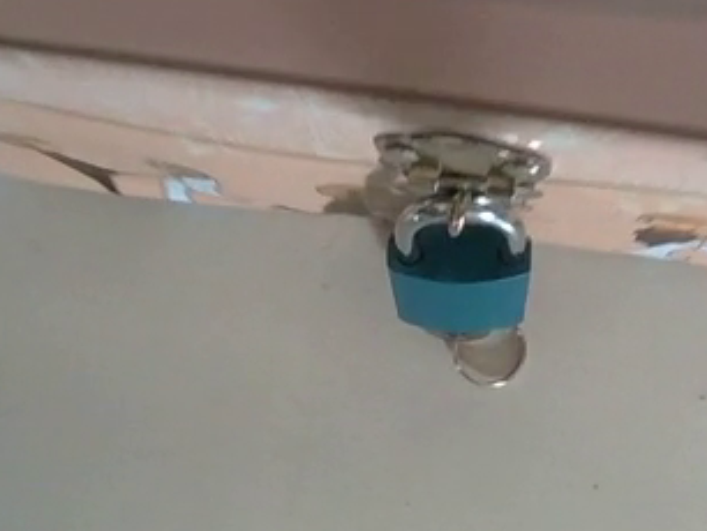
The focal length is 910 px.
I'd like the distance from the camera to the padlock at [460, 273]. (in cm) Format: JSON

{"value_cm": 15.1}

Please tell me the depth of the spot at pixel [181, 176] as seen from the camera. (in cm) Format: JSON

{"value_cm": 17.4}

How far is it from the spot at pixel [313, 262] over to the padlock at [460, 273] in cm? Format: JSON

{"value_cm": 5.2}

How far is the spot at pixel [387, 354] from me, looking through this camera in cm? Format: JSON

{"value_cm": 19.1}

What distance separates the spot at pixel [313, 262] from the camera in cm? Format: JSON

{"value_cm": 19.6}

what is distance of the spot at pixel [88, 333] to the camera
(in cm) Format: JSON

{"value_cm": 20.0}

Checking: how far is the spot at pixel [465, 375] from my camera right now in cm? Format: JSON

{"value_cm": 18.8}

